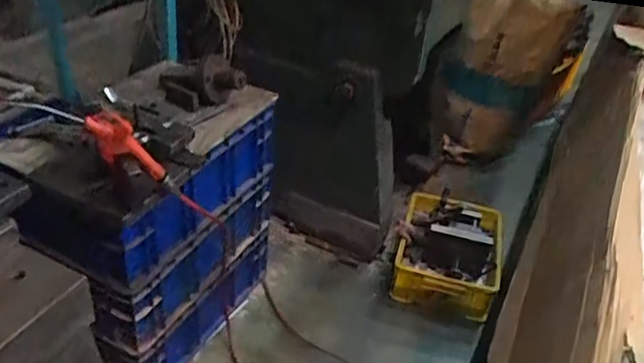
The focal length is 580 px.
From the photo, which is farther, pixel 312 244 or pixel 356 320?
pixel 312 244

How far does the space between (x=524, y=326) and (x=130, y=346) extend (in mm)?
686

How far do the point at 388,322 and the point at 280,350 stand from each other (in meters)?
0.294

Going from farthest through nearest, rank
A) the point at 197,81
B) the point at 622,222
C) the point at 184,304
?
the point at 184,304 > the point at 197,81 > the point at 622,222

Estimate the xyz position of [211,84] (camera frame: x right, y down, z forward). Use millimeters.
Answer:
(-193, -171, 1010)

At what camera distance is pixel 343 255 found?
1.562 meters

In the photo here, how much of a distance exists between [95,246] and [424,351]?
81.3 centimetres

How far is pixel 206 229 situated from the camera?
107.8cm

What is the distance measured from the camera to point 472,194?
6.545 feet

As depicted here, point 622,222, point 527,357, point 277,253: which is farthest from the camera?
point 277,253

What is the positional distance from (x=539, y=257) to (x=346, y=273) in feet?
1.867

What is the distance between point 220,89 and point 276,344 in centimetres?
58.9

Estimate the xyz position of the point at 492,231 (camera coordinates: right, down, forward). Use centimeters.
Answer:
(43.7, 12.9, 147.2)

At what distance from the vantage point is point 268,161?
1.289 m

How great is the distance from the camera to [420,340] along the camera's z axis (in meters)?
1.385

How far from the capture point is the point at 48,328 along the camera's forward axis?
529 mm

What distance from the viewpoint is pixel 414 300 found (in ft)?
4.649

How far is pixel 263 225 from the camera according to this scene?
1.365 metres

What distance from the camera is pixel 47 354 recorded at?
546 mm

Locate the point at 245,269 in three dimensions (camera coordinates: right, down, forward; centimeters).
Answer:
(-17.7, 20.4, 133.3)

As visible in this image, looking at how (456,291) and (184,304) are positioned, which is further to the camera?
(456,291)

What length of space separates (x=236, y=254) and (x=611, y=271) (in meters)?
0.783

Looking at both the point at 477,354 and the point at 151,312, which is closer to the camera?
the point at 151,312
